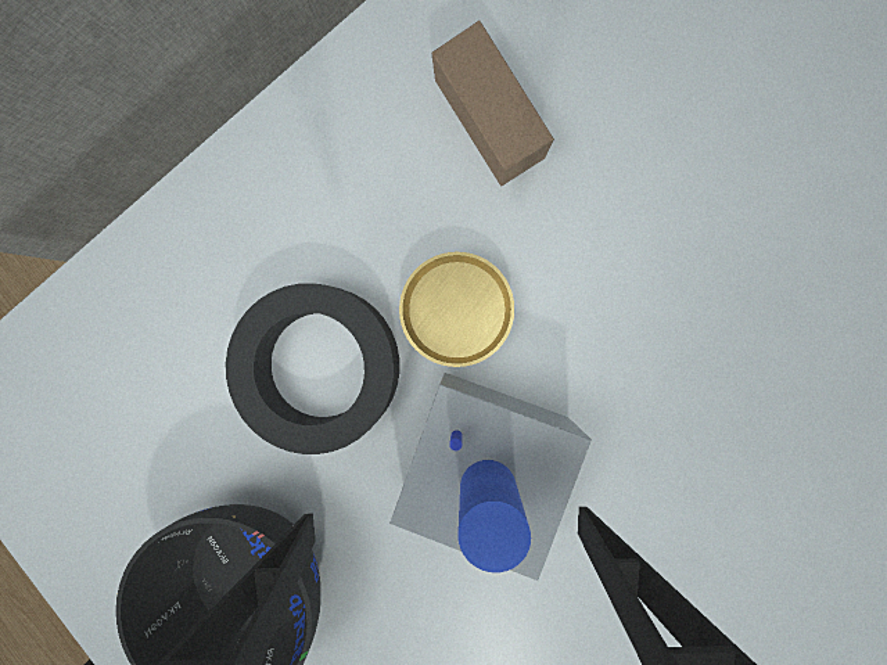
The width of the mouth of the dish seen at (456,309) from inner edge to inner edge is 0.073 m.
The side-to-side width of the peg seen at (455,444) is 0.007 m.
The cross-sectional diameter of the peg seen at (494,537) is 0.033 m.
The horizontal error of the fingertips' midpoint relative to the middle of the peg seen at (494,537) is 0.027 m.
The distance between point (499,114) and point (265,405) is 0.242 m.
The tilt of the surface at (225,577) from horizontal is 0°.
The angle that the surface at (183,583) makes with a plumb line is 33°.
